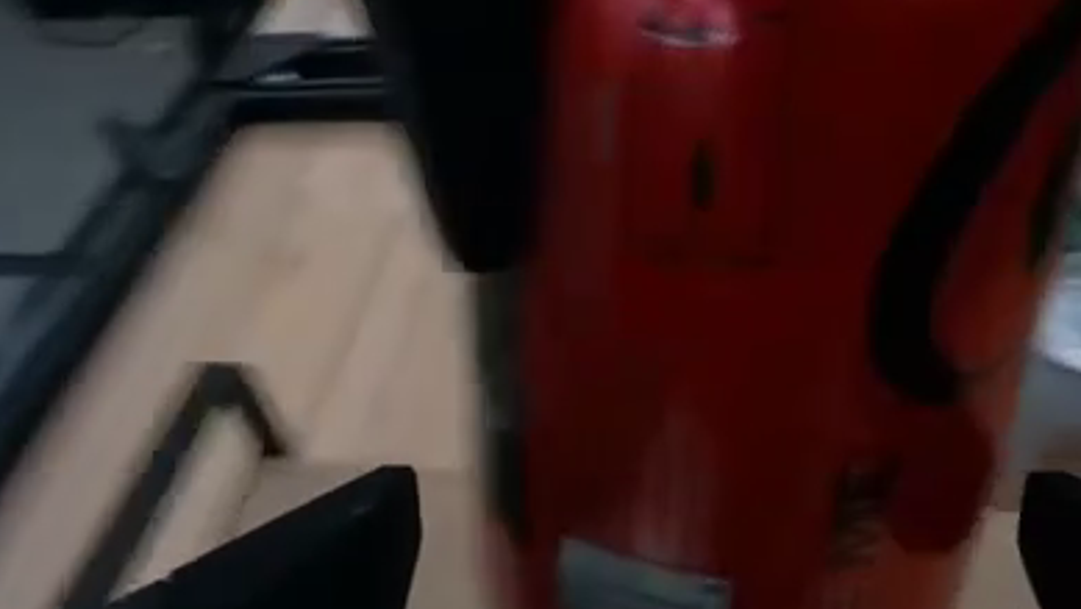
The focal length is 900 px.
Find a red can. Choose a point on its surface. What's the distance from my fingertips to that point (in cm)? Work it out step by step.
Where the fingertips would meet: pixel (731, 517), depth ≈ 11.0 cm
Red can: pixel (829, 73), depth ≈ 7.0 cm
Ahead = object depth - fingertip depth = 7.0 - 11.0 = -4.0 cm
Right of the fingertips ≈ 0.4 cm
Down from the fingertips ≈ -4.1 cm
Straight-line distance = √(ahead² + right² + down²) = √((-4.0)² + 0.4² + (-4.1)²) = 5.7 cm
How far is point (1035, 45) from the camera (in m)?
0.071
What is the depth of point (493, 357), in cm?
9.7
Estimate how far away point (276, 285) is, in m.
0.487
